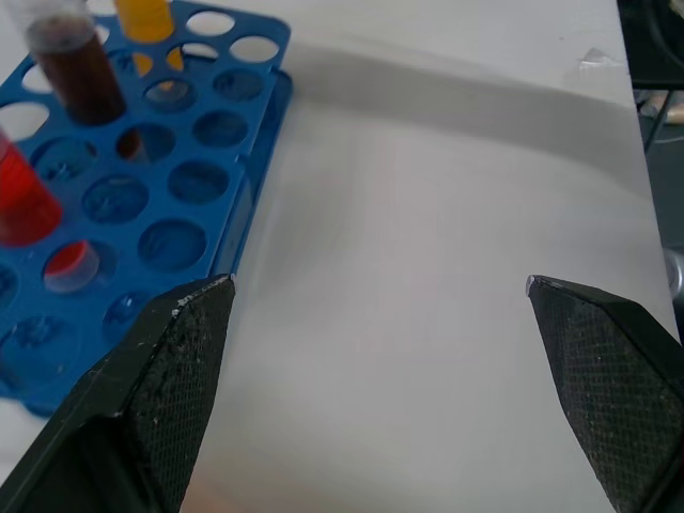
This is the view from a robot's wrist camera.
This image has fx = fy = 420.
Q1. How far back from the lens is the point at (482, 105)?
(a) 36 inches
(b) 25 inches
(c) 17 inches
(d) 12 inches
A1. d

Q2. How far back from the lens is the point at (414, 197)?
(a) 18 inches
(b) 30 inches
(c) 6 inches
(d) 10 inches
A2. d

Q3. How far back from the lens is the point at (82, 28)?
(a) 2 inches
(b) 4 inches
(c) 7 inches
(d) 1 inch
A3. c

Q4. How far back from the lens is the point at (624, 343)?
(a) 5 inches
(b) 3 inches
A4. b

Q5. How far back from the lens is the point at (320, 304)?
(a) 6 inches
(b) 9 inches
A5. b

Q6. How far back from the lens is the point at (451, 58)?
(a) 8 inches
(b) 13 inches
A6. b

Q7. Distance of the point at (581, 336) from the lens?
(a) 3 inches
(b) 5 inches
(c) 9 inches
A7. a

